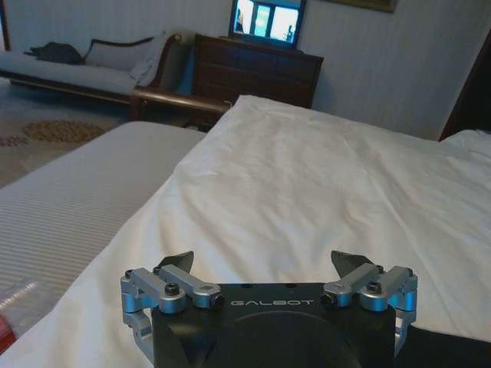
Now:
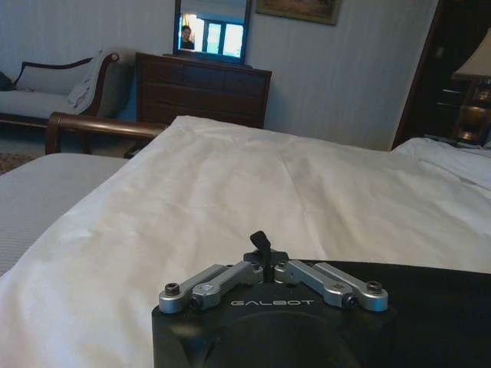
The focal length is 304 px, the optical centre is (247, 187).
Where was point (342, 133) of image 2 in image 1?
[388, 123]
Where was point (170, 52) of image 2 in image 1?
[226, 34]
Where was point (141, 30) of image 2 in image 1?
[200, 12]
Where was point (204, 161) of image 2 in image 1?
[277, 133]
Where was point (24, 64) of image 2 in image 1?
[93, 41]
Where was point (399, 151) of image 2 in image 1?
[449, 141]
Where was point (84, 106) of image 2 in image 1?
[146, 82]
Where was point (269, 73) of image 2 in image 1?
[320, 59]
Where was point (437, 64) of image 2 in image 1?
out of view
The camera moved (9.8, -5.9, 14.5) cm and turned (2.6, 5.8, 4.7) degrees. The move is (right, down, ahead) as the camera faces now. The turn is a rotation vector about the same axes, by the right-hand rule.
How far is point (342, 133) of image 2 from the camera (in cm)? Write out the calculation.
Same point in image 1: (388, 123)
Lens distortion: small
Corrected for the turn = (388, 123) rotated by (-2.6, -5.8, -4.7) degrees = (346, 130)
Disparity in x = 346 - 342 = 4 px, too small to triangulate
Depth: about 335.1 cm
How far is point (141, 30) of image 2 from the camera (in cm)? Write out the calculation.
Same point in image 1: (200, 12)
Lens distortion: small
Corrected for the turn = (200, 12) rotated by (-2.6, -5.8, -4.7) degrees = (156, 32)
Disparity in x = 156 - 141 = 15 px
Pixels from centre = 156 - 247 = -91 px
Depth = (focal length * move right - pixels from centre * move ahead) / disparity = (304 * 9.8 - (-91) * 14.5) / 15 = (2979.2 - (-1319.5)) / 15 = 4298.7 / 15 = 286.6 cm
